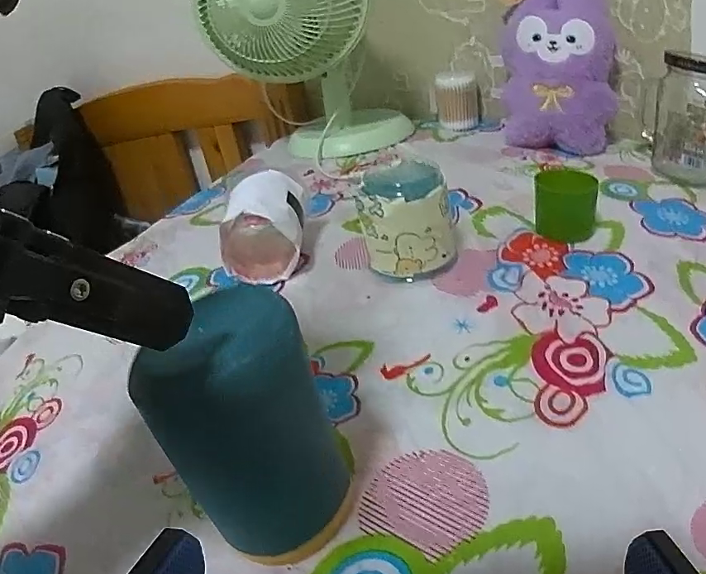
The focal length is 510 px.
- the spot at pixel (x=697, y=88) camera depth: 398mm
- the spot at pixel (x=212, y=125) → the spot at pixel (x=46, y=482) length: 739mm
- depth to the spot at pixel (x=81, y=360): 366mm
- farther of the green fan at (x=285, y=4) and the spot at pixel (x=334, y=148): the spot at pixel (x=334, y=148)
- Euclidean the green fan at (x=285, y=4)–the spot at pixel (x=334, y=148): 199mm
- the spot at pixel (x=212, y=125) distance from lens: 874mm
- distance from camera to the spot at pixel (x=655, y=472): 195mm
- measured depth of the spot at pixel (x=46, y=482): 262mm
